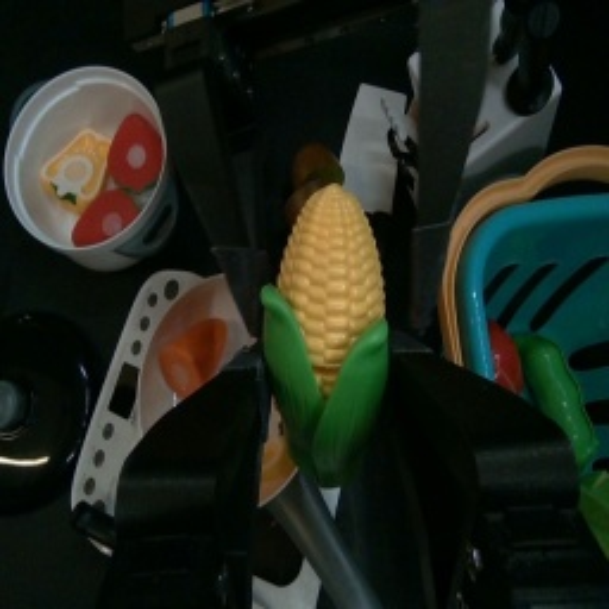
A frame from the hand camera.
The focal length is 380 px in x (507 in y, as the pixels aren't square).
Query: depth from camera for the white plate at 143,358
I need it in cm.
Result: Roughly 24.8 cm.
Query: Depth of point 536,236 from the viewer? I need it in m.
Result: The depth is 0.217 m.
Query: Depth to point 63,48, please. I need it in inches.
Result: Somewhere near 14.4 in.
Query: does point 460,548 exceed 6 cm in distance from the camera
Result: Yes
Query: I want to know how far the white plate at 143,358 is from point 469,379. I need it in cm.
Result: Close to 21.3 cm.
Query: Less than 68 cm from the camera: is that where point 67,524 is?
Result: Yes
